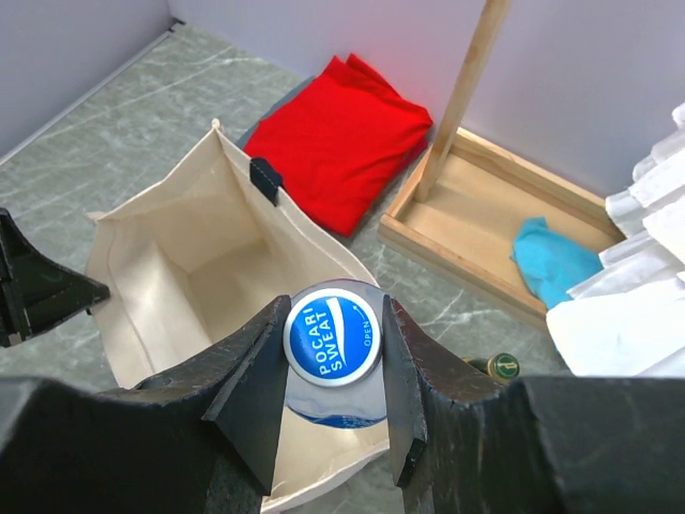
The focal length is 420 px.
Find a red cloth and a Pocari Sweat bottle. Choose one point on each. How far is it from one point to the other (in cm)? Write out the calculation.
Red cloth: at (344, 136), depth ≈ 67.2 cm
Pocari Sweat bottle: at (332, 334), depth ≈ 12.5 cm
Offset across the image ≈ 21.2 cm
Depth offset = 67.2 - 12.5 = 54.7 cm
Straight-line distance = √(offset across the image² + depth offset²) = √(21.2² + 54.7²) = 58.7 cm
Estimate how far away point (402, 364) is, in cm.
8.8
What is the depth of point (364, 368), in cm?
12.3
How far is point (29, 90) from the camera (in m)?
0.69
